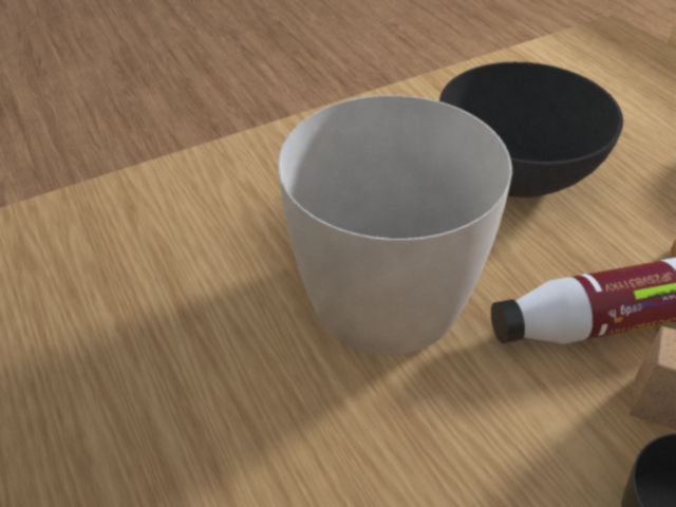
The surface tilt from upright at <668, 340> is 90°.
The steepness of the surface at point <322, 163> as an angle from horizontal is 85°.
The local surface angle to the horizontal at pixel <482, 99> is 64°.
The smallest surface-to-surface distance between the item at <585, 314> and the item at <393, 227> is 17 millimeters.
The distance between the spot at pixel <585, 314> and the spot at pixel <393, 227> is 170 millimeters.
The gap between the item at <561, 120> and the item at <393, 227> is 46 millimeters.
